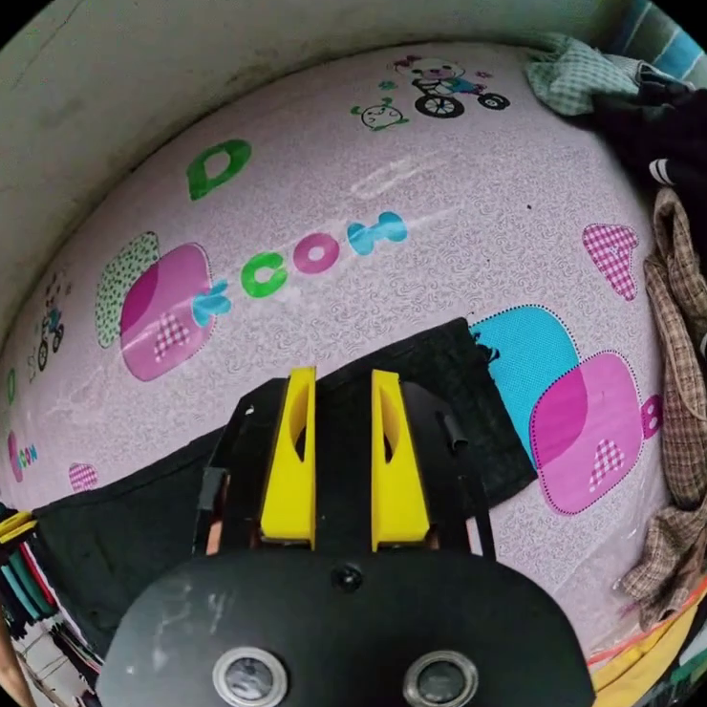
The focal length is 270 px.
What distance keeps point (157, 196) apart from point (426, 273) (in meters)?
0.401

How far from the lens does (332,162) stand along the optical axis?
26.4cm

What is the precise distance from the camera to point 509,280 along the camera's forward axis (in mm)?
223

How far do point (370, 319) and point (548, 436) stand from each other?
19.7 cm

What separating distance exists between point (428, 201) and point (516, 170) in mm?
129

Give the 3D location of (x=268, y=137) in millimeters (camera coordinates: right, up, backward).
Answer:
(-111, 294, -284)

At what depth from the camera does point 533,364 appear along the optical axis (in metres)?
0.210

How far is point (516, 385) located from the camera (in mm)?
210

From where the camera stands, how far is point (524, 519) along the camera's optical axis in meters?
0.192

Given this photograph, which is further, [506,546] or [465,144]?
[465,144]

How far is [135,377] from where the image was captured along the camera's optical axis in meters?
0.257

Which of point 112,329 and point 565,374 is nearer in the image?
point 565,374

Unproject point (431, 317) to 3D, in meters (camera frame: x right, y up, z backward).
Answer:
(0.068, 0.032, -0.226)

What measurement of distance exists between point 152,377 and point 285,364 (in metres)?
0.170

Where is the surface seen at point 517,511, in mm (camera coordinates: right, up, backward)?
(154, -143, -194)

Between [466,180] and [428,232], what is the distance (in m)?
0.088

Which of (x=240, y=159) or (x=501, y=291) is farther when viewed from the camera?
(x=240, y=159)

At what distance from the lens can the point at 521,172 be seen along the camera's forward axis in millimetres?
238

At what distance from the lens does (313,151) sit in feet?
0.886

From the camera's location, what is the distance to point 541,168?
0.776 feet

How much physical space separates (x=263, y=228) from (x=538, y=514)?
400 mm
